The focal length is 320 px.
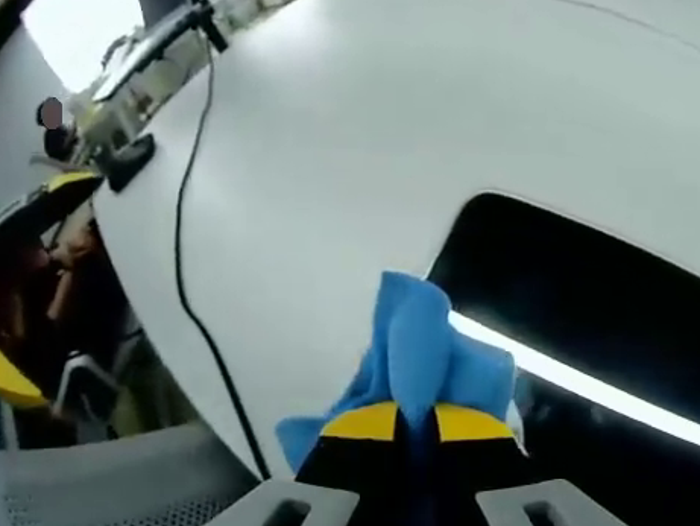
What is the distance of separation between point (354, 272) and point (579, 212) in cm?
12.7

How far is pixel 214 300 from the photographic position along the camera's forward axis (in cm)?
20.1

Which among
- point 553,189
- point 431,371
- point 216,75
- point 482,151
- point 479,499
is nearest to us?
point 479,499

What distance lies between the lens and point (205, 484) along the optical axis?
0.453 ft

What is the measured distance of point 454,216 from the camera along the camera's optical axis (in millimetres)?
162

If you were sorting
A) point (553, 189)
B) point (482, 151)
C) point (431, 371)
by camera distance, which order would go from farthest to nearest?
point (482, 151) → point (553, 189) → point (431, 371)

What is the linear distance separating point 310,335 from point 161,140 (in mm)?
391

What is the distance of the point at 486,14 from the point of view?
0.26 metres

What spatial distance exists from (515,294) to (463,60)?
0.21 m

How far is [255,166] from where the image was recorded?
0.25 metres

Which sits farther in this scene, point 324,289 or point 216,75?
point 216,75

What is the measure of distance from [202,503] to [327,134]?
0.856 ft

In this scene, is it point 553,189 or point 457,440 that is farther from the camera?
point 553,189

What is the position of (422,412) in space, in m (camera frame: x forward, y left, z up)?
(0.097, -0.023, -0.050)

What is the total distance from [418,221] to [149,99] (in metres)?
4.14

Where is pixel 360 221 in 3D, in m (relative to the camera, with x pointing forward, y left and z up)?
(0.183, -0.006, 0.024)

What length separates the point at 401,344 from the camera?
0.11 meters

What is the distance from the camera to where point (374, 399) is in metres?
0.11

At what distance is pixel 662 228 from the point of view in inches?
4.43

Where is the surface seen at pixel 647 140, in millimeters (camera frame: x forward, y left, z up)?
(135, -197, 86)

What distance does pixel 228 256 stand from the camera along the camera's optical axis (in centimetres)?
21.2

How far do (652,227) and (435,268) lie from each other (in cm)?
12.8

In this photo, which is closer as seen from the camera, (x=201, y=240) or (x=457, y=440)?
(x=457, y=440)
